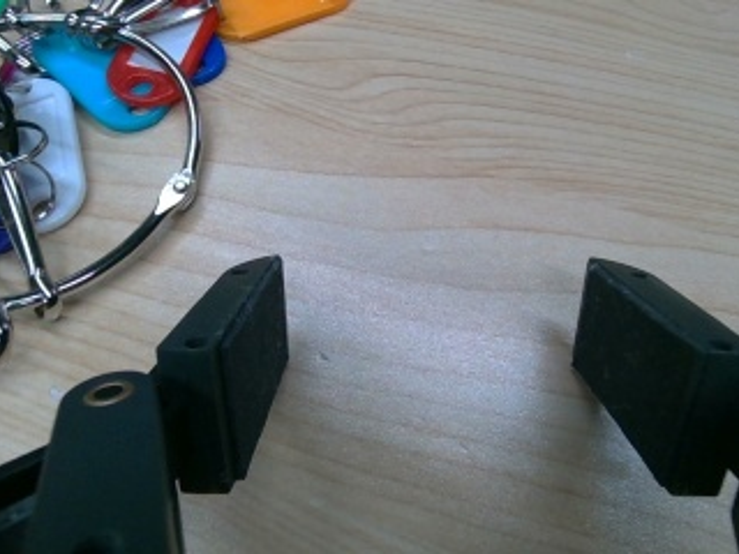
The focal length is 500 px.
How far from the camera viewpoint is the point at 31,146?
0.418ft

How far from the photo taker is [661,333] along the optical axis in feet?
0.22

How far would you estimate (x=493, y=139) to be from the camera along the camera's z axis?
13.6 centimetres

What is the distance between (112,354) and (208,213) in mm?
40

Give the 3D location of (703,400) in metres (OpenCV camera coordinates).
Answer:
(0.043, 0.016, 0.063)

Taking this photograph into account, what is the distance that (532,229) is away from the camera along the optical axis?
122 mm

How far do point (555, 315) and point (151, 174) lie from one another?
10.7cm

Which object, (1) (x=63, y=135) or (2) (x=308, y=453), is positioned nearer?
(2) (x=308, y=453)

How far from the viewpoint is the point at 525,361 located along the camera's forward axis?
10.7 centimetres

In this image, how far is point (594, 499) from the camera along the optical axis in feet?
0.31

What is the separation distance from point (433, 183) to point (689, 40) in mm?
102

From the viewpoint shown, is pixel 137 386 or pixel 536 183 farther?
pixel 536 183

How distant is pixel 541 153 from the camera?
0.13 meters

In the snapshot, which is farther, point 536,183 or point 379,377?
point 536,183

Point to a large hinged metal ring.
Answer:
(178, 183)

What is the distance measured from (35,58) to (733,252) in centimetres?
19.2

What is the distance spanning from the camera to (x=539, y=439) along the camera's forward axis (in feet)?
0.33

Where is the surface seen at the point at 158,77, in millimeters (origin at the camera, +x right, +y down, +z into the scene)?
(-59, -56, 142)
